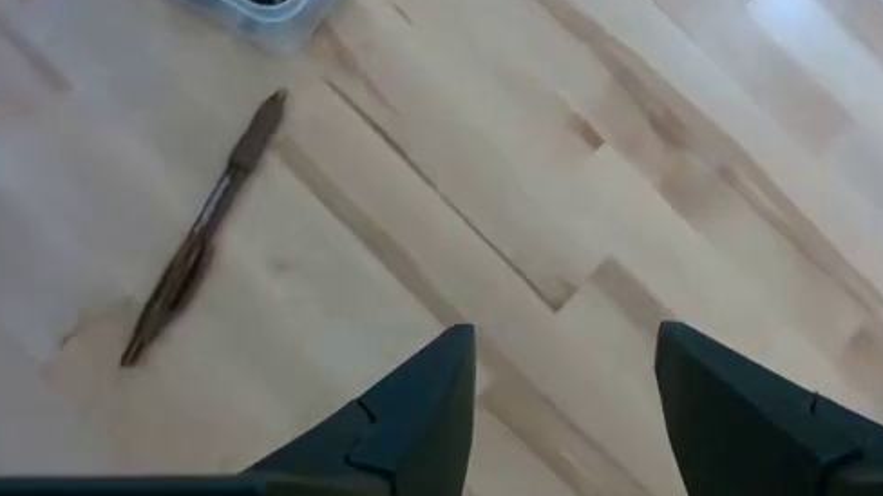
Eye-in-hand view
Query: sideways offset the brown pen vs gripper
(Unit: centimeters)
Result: left by 15.8 cm
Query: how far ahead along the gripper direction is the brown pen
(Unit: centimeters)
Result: 16.0 cm
